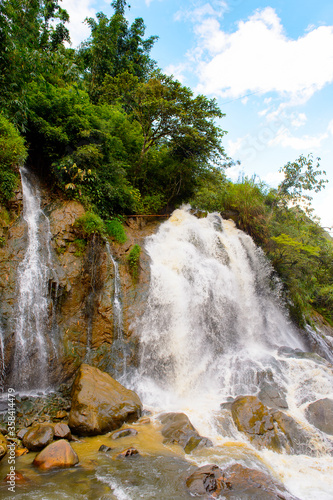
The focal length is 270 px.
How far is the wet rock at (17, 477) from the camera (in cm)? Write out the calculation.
Edges: (5, 476), (28, 479)
Physical size ≈ 30.6 cm
Size in pixels = √((28 - 5)² + (479 - 476)²) = 23 px
Depth = focal length · physical size / size in pixels = 270 · 30.6 / 23 = 359.2 cm
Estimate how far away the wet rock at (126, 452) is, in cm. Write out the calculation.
Edges: (117, 456), (138, 450)
Physical size ≈ 35.5 cm
Size in pixels = √((138 - 117)² + (456 - 450)²) = 22 px
Depth = focal length · physical size / size in pixels = 270 · 35.5 / 22 = 435.7 cm
